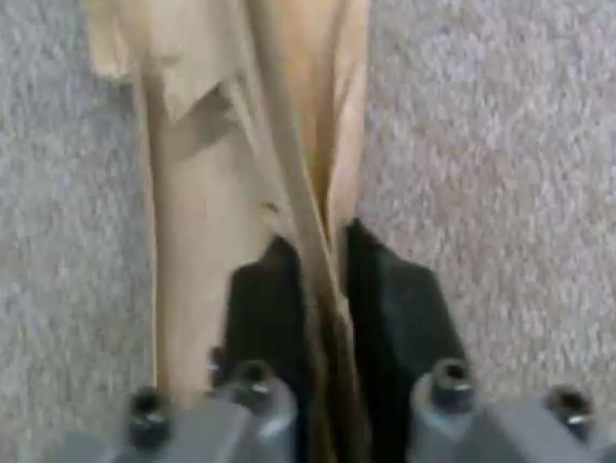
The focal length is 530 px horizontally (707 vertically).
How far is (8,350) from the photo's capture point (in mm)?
134

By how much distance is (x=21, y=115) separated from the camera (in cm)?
14.8

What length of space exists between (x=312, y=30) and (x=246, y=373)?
0.275 ft

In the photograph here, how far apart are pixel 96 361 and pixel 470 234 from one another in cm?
11.5

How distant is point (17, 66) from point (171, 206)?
0.193ft

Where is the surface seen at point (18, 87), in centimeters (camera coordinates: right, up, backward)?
(-8.4, 3.1, -14.9)

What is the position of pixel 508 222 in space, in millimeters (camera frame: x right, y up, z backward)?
(64, 2, -174)

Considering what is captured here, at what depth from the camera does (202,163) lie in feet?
0.45

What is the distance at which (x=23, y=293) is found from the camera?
13.8cm

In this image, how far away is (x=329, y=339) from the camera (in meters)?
0.12

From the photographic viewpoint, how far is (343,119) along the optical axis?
0.14 m

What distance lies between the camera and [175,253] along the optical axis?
13.8cm

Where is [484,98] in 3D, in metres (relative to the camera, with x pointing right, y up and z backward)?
(0.058, 0.033, -0.182)

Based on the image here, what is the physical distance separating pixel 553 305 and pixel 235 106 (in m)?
0.11

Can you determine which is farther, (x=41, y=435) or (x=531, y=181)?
(x=531, y=181)

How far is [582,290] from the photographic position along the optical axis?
6.85 inches

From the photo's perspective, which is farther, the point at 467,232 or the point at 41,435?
the point at 467,232

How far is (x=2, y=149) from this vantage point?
0.475ft

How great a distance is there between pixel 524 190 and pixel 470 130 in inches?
0.90

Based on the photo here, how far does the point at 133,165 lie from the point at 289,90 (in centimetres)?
5.2

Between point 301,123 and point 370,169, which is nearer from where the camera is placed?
point 301,123
